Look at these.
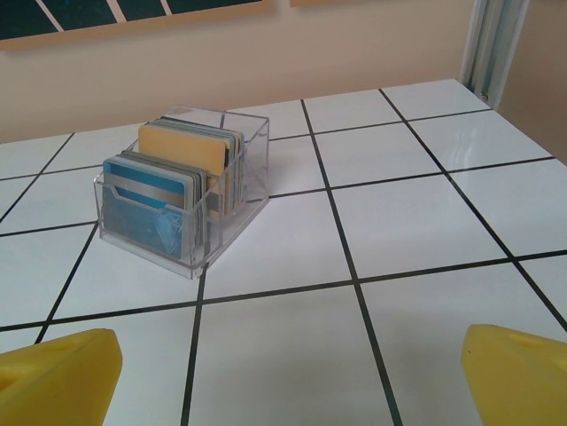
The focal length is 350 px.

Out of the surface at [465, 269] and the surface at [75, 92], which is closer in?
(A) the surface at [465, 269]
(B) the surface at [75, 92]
A
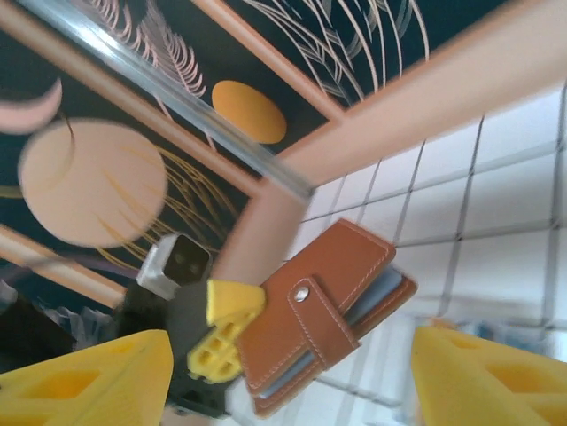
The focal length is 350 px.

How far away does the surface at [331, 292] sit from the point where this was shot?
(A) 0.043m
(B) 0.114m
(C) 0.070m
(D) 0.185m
D
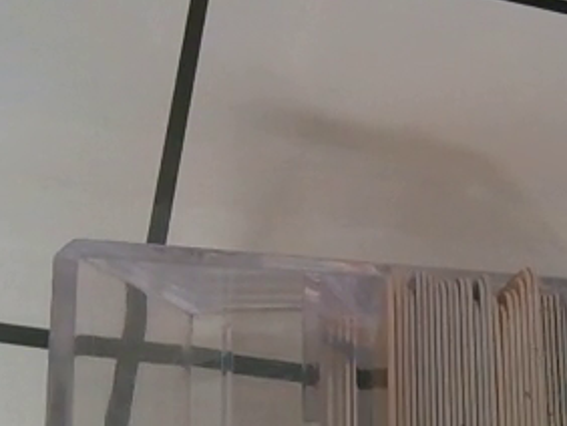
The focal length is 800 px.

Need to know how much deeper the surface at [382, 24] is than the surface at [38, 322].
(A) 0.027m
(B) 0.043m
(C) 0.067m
A
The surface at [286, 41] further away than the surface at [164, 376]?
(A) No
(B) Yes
B
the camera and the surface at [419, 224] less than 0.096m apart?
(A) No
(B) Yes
A
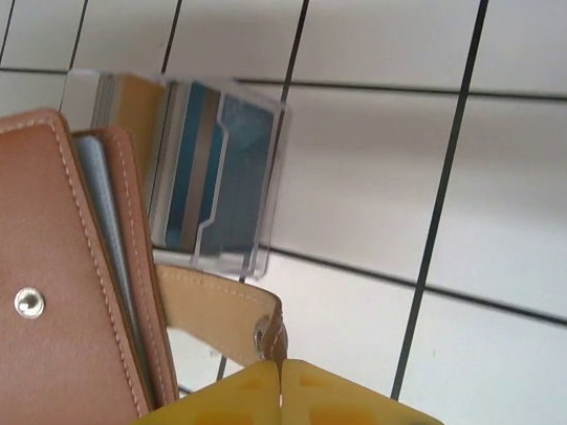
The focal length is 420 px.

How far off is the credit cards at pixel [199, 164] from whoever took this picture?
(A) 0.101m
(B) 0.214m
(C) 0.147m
B
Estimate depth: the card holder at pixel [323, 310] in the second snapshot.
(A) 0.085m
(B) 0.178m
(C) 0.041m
B
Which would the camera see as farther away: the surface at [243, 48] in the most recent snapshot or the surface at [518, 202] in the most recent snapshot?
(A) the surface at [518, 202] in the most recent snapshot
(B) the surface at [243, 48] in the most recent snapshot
B
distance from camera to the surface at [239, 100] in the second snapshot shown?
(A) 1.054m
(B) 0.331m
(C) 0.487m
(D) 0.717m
D
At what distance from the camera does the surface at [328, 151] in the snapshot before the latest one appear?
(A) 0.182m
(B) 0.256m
A
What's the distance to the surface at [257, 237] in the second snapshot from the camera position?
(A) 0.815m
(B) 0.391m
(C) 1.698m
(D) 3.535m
A
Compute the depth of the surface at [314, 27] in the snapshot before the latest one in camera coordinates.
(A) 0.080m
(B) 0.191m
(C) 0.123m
B
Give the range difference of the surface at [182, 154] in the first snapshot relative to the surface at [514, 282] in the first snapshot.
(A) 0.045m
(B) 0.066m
A
